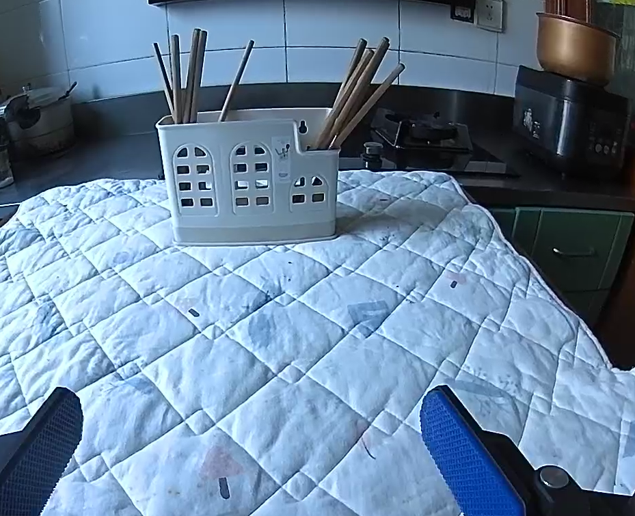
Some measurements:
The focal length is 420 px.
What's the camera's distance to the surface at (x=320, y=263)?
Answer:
0.443 meters
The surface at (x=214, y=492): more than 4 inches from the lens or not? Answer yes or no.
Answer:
Yes
